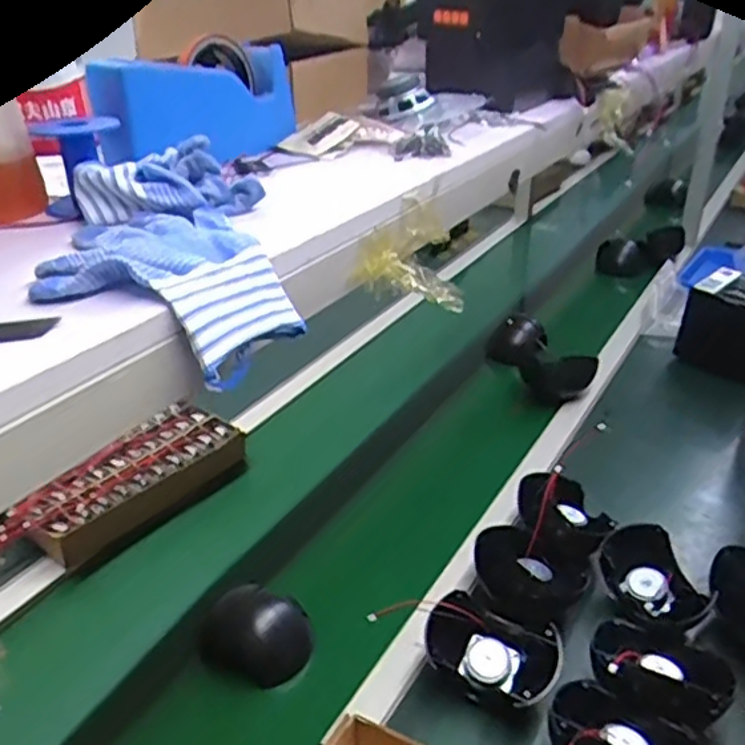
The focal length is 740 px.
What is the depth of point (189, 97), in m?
0.640
